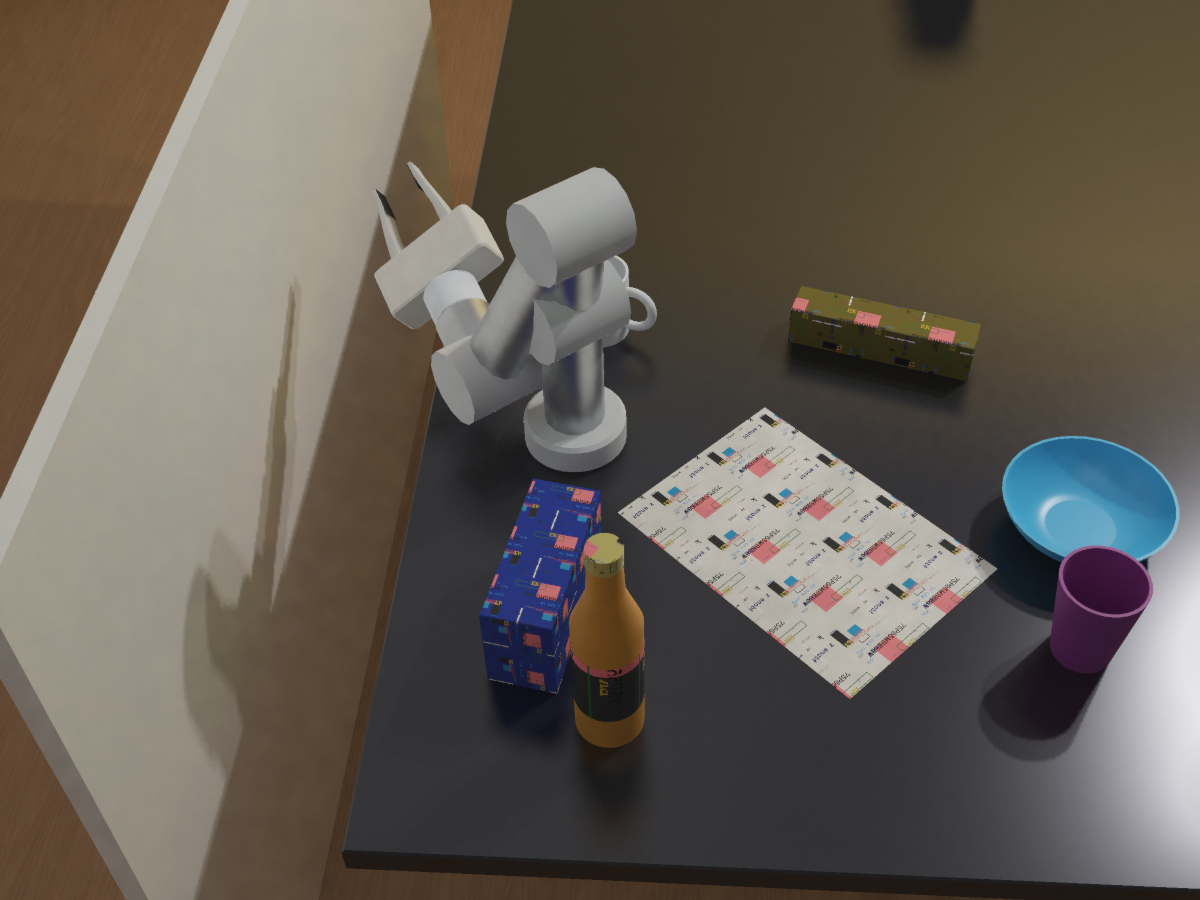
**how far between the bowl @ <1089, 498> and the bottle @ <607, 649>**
1.8 feet

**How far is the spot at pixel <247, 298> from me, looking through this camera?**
4.8 feet

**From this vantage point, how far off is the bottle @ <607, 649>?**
3.7 feet

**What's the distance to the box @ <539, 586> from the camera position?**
4.1 feet

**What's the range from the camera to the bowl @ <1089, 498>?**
4.6 feet

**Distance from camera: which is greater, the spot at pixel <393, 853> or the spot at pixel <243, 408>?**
the spot at pixel <243, 408>

